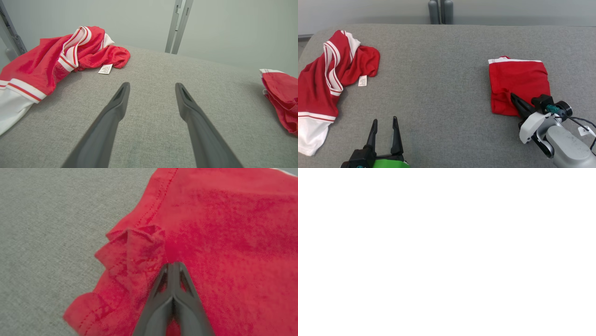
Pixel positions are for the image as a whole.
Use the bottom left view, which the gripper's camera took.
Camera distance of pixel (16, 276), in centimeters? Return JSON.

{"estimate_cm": 15.6}

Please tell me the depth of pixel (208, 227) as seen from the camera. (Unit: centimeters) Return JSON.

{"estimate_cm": 11.5}

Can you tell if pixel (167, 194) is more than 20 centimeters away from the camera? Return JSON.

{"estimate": false}

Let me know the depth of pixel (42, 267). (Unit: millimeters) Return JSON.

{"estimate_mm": 158}

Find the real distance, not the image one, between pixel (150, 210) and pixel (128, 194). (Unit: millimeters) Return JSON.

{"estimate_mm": 82}

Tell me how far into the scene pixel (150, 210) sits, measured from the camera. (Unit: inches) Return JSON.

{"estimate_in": 5.5}

